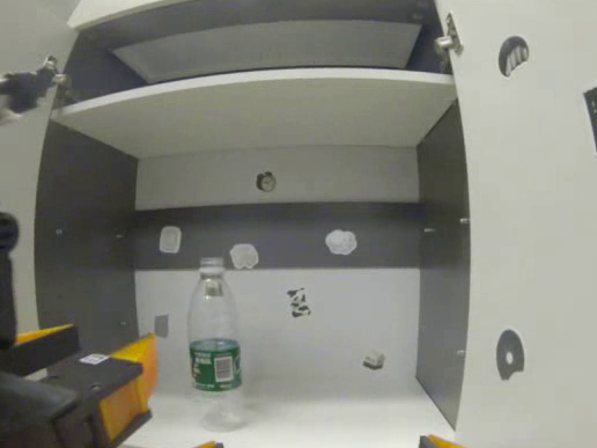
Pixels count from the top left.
* **point [21, 152]/point [218, 117] farther from lens:** point [218, 117]
* **point [30, 184]/point [539, 167] farther from lens:** point [30, 184]
* **point [48, 327]/point [328, 384] farther from lens:** point [328, 384]
* **point [218, 117] ↔ point [21, 152] distance:** 261 mm
* **viewer distance to point [353, 160]:** 619 mm
